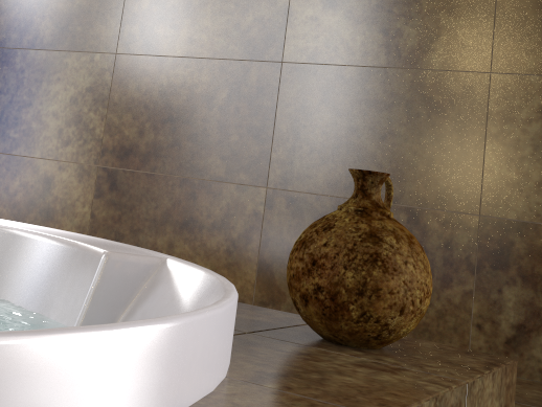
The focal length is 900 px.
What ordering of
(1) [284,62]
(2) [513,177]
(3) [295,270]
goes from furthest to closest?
(1) [284,62] → (2) [513,177] → (3) [295,270]

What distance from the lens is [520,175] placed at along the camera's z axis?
227 centimetres

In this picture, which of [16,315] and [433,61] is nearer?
[16,315]

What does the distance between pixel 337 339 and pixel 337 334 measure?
0.02m

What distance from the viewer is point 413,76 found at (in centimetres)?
240

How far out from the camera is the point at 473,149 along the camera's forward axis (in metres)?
2.33

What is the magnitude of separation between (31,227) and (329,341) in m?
0.70

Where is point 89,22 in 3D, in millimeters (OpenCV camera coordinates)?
(-592, -582, 2881)

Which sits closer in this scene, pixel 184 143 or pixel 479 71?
pixel 479 71

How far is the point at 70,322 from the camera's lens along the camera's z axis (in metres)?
1.55

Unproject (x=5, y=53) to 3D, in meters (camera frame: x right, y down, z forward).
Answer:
(-0.91, -0.50, 3.03)

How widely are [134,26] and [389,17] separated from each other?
84 cm

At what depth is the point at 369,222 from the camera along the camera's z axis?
144cm

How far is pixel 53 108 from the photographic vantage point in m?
2.92

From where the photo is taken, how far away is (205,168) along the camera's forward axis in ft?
8.72

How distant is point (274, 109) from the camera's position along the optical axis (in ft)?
8.44

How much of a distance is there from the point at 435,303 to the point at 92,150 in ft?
3.78

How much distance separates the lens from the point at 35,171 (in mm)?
2937

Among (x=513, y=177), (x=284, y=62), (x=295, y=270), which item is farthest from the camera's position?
(x=284, y=62)

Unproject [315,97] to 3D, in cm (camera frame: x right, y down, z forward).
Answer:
(12, -29, 252)

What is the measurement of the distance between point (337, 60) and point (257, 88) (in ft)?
0.83

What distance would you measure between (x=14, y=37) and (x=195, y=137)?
82 centimetres
